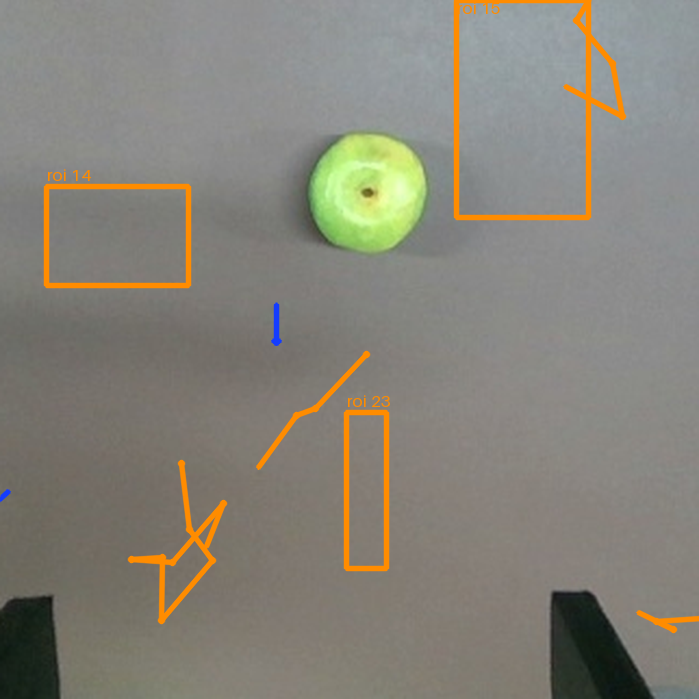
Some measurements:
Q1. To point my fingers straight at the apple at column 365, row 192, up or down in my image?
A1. up

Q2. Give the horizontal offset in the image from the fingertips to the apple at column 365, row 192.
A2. 18 millimeters to the right

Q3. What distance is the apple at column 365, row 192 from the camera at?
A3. around 534 millimeters

